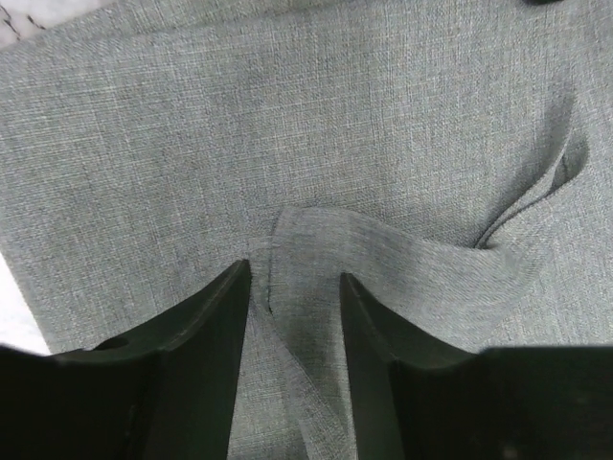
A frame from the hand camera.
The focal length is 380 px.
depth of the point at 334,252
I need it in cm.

15.8 cm

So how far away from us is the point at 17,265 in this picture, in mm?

148 mm

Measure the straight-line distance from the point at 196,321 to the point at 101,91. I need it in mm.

101 mm

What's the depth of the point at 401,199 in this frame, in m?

0.159 m

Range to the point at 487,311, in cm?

16.8 cm

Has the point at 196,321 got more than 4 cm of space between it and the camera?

yep

